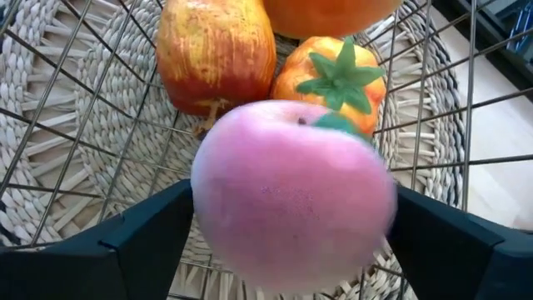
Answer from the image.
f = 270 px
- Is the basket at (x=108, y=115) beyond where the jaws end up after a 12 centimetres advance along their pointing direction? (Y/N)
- N.
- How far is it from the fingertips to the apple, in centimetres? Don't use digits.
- Three centimetres.
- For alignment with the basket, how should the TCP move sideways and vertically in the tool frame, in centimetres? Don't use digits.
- Twelve centimetres left, one centimetre up.
